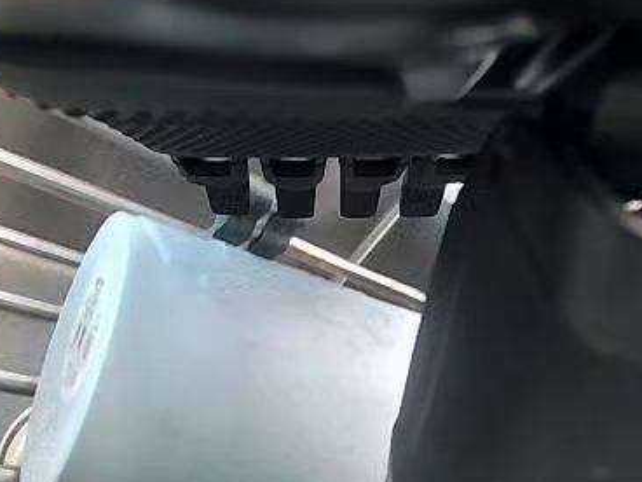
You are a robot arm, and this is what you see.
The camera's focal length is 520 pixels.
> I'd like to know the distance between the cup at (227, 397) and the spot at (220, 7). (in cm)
About 8 cm
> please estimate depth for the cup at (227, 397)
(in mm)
About 104 mm
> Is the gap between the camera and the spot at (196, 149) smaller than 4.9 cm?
No
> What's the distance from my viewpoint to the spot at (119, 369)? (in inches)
About 4 in
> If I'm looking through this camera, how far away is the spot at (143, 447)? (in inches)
About 4 in
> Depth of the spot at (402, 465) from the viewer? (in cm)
About 7 cm
